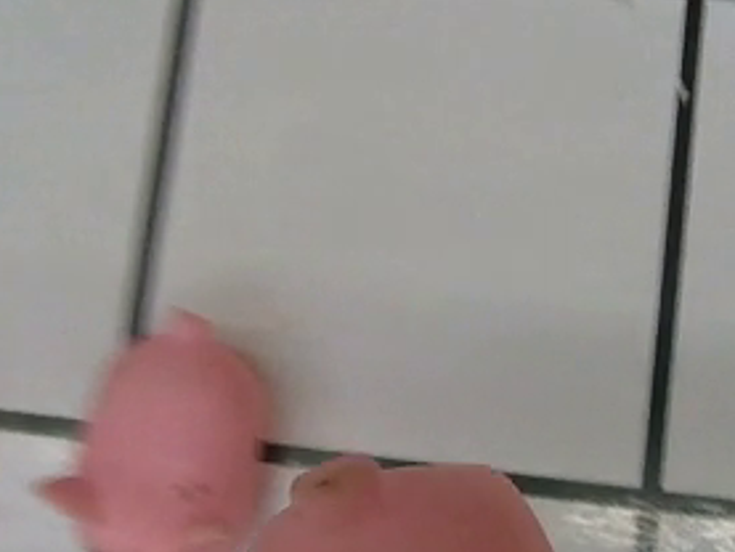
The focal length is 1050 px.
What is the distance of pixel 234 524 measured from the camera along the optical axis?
17.7 cm

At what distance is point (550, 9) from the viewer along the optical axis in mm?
208

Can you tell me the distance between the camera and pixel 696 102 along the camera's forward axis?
20.1 centimetres

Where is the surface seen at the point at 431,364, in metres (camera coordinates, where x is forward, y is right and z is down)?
(0.196, 0.012, 0.017)

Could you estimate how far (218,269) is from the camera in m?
0.20

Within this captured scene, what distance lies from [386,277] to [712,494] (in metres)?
0.07

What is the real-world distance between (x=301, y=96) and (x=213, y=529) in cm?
8.6

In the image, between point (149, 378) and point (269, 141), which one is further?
point (269, 141)

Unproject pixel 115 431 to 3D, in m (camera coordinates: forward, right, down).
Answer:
(0.174, -0.042, 0.026)

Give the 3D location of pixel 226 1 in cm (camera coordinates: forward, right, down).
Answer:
(21.4, -2.8, -5.4)

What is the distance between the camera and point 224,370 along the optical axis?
17.7cm

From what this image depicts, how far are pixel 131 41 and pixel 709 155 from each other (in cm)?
11.6

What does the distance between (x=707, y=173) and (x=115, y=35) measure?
11.9 centimetres

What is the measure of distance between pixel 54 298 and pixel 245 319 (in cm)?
3.8

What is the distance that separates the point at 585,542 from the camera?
0.19m

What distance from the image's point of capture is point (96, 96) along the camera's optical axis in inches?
8.37

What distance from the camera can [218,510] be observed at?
0.568ft

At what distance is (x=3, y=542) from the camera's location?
7.75 inches

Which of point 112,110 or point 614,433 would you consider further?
point 112,110

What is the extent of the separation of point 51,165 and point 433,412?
0.09 meters

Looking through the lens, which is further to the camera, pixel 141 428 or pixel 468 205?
pixel 468 205
